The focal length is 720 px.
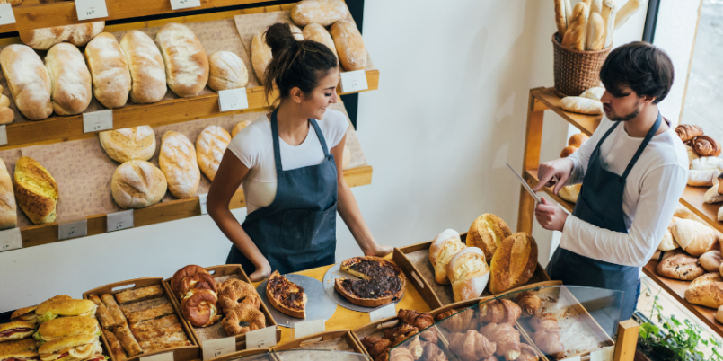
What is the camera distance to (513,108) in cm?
416

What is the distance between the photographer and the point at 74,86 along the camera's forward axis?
100 inches

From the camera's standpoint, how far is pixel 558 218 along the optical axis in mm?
2388

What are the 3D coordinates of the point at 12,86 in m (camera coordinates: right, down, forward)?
(-1.18, -0.32, 2.52)

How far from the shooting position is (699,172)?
9.34 ft

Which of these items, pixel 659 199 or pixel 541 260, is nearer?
pixel 659 199

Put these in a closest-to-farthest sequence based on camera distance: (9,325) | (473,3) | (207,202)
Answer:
1. (9,325)
2. (207,202)
3. (473,3)

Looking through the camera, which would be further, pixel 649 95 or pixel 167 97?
pixel 167 97

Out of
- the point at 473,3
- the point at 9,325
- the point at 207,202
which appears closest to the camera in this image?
the point at 9,325

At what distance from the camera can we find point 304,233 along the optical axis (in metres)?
2.69

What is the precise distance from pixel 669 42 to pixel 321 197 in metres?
2.16

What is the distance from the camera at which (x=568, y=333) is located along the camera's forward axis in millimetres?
1947

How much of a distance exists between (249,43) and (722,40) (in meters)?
2.36

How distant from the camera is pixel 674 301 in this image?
3990 millimetres

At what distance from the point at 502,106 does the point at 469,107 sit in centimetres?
21

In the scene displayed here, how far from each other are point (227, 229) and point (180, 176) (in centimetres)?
45

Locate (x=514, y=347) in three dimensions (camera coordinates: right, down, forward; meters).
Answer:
(0.40, 0.44, 1.87)

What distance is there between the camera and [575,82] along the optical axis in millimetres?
3263

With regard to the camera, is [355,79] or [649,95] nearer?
[649,95]

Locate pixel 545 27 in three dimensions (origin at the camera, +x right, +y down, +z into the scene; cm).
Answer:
(99, -83, 387)

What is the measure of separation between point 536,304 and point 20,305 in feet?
8.94

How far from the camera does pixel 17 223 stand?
2662 millimetres

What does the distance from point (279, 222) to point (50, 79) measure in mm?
929
